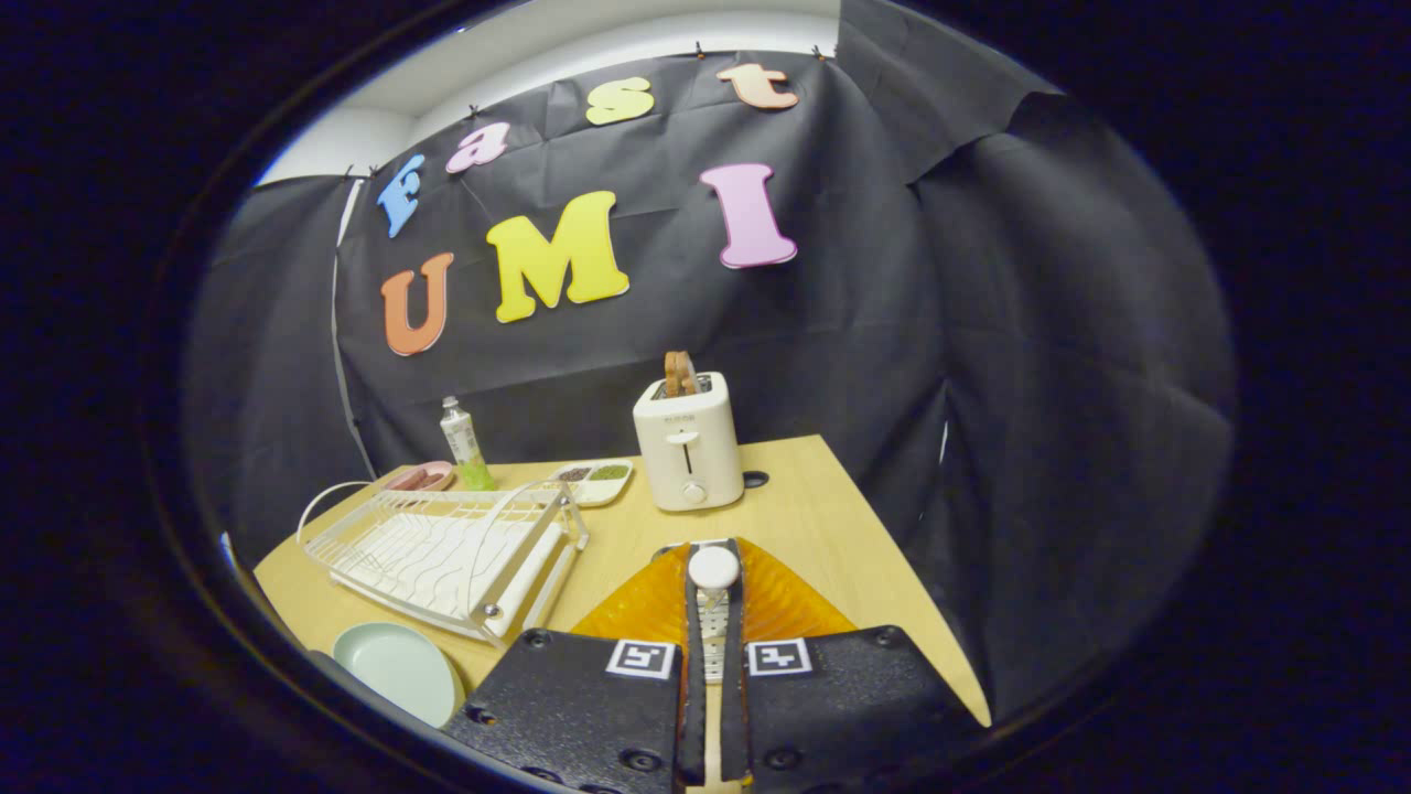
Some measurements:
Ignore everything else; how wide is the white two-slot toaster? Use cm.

approximately 11.8cm

